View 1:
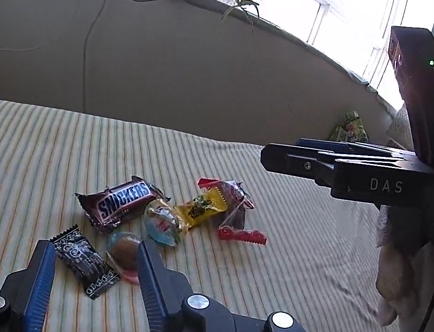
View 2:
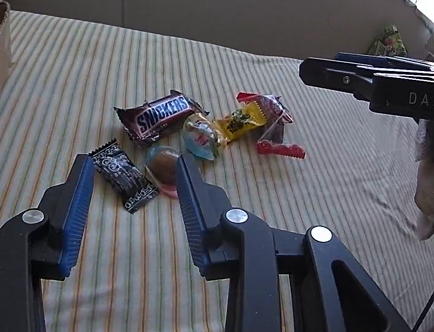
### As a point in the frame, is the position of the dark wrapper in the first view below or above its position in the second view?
below

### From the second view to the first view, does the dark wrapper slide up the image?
no

